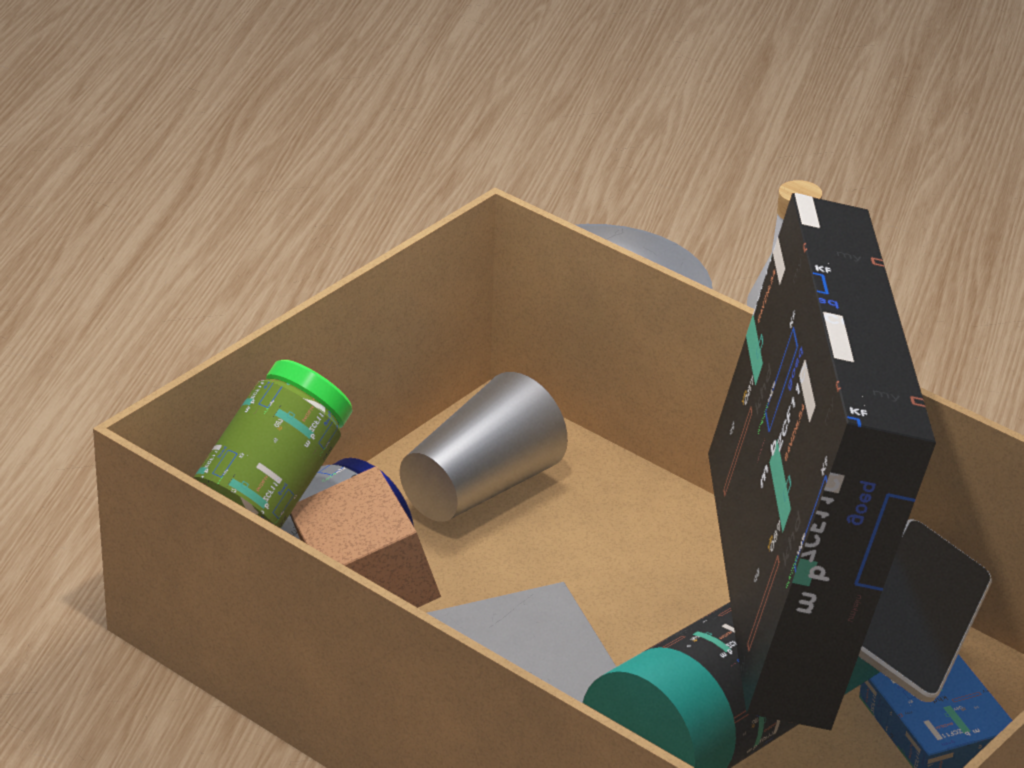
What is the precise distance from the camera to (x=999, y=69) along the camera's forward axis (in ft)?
8.584

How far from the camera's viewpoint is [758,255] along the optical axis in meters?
2.352

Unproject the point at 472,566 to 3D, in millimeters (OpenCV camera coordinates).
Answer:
(-28, 128, 2011)

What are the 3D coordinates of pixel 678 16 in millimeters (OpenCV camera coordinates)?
(155, -343, 2681)

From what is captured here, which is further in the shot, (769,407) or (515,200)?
(515,200)

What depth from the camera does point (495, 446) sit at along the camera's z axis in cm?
202.4

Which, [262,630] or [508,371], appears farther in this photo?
[508,371]

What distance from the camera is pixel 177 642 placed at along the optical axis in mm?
1898

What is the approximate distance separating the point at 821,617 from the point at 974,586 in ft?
0.852

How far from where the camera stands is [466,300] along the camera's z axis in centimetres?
212.4

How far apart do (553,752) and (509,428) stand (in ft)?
1.312

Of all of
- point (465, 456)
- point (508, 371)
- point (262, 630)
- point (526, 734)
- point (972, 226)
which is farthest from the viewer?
point (972, 226)

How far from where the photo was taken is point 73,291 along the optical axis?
2281 mm

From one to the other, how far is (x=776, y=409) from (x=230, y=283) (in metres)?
0.669

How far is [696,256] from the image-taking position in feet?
7.704

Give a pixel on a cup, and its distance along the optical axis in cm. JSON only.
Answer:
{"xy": [485, 448], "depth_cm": 201.9}

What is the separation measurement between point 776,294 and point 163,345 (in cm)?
59.1

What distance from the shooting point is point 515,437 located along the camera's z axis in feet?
6.672
